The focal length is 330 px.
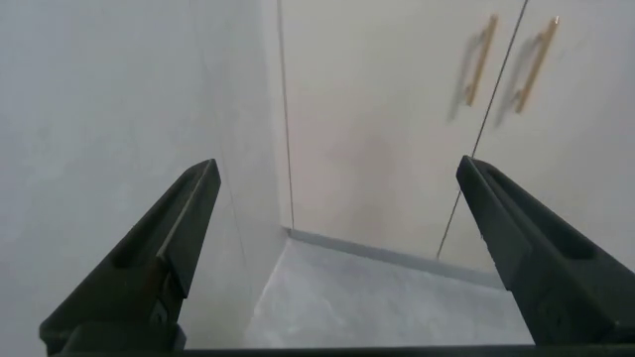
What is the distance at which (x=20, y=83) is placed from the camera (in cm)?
24.2

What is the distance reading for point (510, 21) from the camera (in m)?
0.443

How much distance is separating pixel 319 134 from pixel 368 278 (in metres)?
0.441

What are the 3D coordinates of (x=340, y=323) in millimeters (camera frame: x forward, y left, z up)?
(775, -57, -339)

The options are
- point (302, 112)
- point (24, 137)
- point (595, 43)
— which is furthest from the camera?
point (302, 112)

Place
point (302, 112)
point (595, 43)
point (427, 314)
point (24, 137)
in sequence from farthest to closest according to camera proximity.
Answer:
point (427, 314)
point (302, 112)
point (595, 43)
point (24, 137)

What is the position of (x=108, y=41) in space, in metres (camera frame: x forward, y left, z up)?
(0.300, 0.194, 0.132)

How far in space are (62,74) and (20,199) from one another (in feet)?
0.351

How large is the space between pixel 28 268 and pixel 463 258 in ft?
2.333

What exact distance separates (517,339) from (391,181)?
507 millimetres

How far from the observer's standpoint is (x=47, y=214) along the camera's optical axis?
27.9 centimetres

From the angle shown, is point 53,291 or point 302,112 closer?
point 53,291

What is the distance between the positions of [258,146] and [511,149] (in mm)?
443

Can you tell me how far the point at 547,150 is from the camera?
20.70 inches

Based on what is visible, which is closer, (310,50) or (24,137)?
(24,137)

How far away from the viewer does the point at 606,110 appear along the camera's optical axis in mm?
471

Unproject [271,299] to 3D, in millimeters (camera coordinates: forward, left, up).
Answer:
(819, 116, -297)

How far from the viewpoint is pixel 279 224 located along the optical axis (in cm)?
83.1

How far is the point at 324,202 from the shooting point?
0.720 m

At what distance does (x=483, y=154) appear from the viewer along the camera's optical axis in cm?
56.0

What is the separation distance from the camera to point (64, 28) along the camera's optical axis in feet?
0.863

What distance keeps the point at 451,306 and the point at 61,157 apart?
2.748 ft

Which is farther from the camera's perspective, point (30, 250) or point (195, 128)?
point (195, 128)
